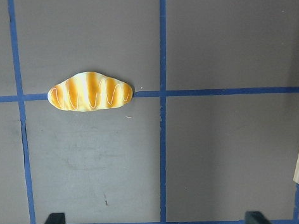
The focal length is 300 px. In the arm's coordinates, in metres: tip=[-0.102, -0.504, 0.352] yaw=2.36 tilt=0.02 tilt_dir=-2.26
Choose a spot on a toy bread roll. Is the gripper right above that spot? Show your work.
Toy bread roll: pixel (91, 93)
Where the gripper would land: (145, 128)
Error right in the picture ≈ -0.085 m
Error up in the picture ≈ 0.061 m
Picture right, in the arm's axes = (cos(yaw), sin(yaw)) = (cos(2.36), sin(2.36)) = (-0.710, 0.704)
Picture up, in the arm's axes = (-sin(yaw), cos(yaw)) = (-0.704, -0.710)
Move = error right * picture right + error up * picture up = -0.085 * (-0.710, 0.704) + 0.061 * (-0.704, -0.710) = (0.017, -0.103) m
New position = tip + move = (-0.102, -0.504) + (0.017, -0.103) = (-0.085, -0.607) m
Distance to move = sqrt(0.017^2 + (-0.103)^2) = 0.104 m
Lined up (within 0.02 m)? 0.104 >= 0.02, so no
